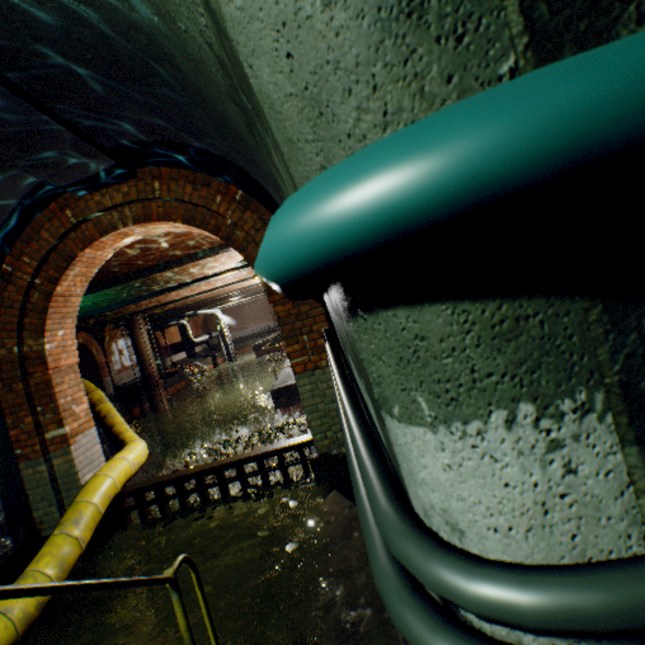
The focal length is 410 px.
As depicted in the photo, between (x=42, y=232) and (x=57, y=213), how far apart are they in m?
0.32

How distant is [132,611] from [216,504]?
1644mm

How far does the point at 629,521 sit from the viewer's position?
0.50 meters

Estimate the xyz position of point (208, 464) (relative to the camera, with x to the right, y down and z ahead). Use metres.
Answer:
(-1.64, 2.00, 5.86)

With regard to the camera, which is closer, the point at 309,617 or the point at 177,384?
the point at 309,617

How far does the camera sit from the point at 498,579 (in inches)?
20.1

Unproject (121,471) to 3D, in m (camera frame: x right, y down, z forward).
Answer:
(-2.87, 2.10, 5.76)

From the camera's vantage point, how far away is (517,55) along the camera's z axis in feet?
1.44

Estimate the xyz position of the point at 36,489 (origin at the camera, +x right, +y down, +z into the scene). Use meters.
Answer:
(-3.80, 2.20, 5.33)

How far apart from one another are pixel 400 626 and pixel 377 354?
0.40m

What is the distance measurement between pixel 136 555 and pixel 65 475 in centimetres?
147

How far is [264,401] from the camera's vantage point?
1442 inches

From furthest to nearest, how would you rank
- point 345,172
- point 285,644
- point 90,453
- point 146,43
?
point 90,453 > point 285,644 > point 146,43 > point 345,172

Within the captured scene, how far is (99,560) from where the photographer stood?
518 centimetres

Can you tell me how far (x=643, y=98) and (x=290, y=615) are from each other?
160 inches

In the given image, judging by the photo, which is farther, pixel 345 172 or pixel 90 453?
pixel 90 453

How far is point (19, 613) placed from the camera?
3.81m

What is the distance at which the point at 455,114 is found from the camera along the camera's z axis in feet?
1.21

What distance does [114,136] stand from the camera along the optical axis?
4045 millimetres

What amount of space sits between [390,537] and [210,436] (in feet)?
103

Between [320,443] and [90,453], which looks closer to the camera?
[320,443]

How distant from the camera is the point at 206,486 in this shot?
5.81 meters

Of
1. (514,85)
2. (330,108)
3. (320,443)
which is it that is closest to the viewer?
(514,85)
